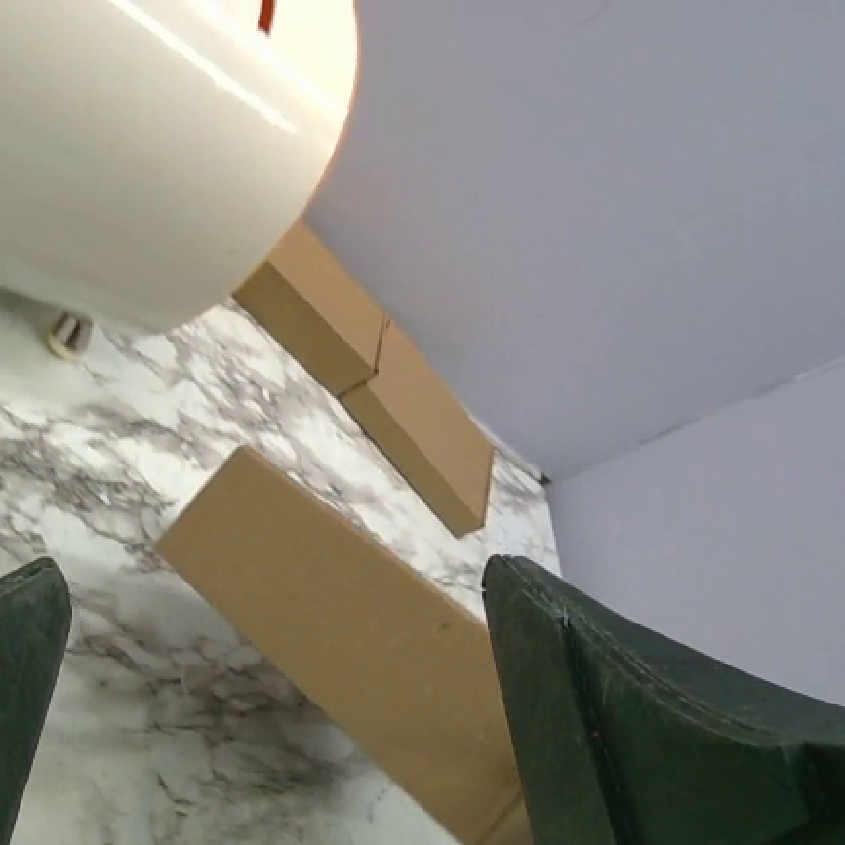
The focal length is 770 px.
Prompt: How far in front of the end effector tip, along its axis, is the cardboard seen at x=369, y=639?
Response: around 5.4cm

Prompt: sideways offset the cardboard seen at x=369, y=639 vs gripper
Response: right 2.8cm

